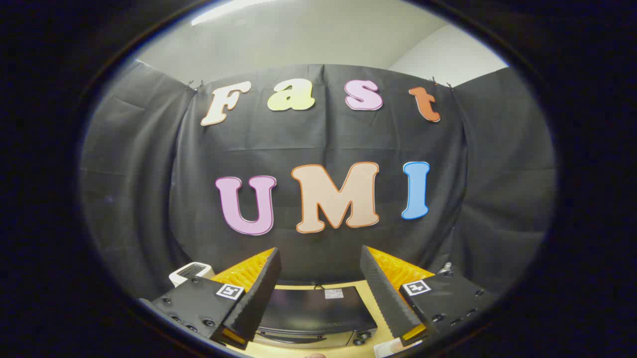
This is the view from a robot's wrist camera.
**Question:** Tell me how far into the scene point column 339, row 103 sits, measured from the camera.
**Answer:** 65.6 cm.

**Question:** For this image, is point column 396, row 196 less than 50 cm away from the camera? Return a boolean.
**Answer:** False

**Question:** Estimate how far from the lens point column 184, row 185 is.
**Answer:** 60.8 cm.

**Question:** Please give distance of point column 382, row 228 from point column 396, row 196.
**Answer:** 17.6 cm.

**Question:** Is point column 205, row 109 less than 110 cm from the camera? Return a boolean.
**Answer:** True

**Question:** Tell me the distance from the viewpoint to point column 217, row 157.
**Answer:** 62.3 cm.

**Question:** Measure how far point column 448, row 111 and point column 339, row 103 are from each other.
**Answer:** 73.2 cm.

